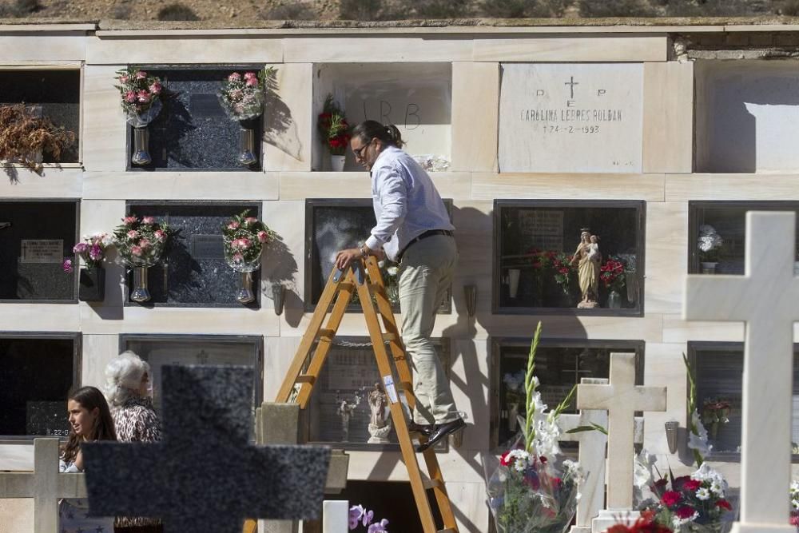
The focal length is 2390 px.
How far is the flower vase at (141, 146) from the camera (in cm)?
1533.6
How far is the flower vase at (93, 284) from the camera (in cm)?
1521.9
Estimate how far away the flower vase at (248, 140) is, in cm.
1514.1
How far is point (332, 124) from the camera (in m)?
15.359
